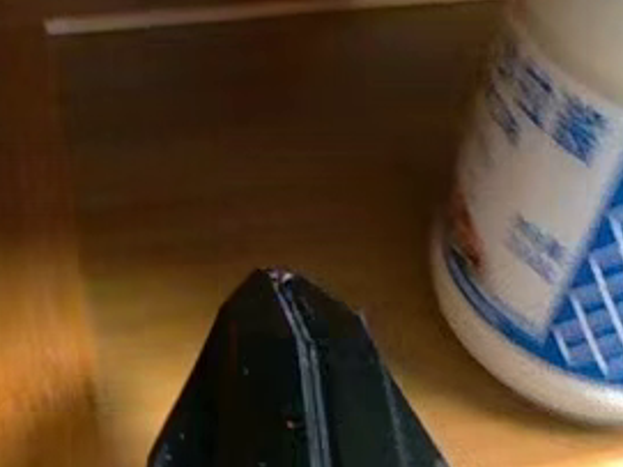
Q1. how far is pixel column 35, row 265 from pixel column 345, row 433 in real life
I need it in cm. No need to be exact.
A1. 9

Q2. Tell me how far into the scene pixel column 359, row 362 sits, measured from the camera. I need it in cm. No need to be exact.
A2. 9

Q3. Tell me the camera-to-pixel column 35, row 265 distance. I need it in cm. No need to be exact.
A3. 15

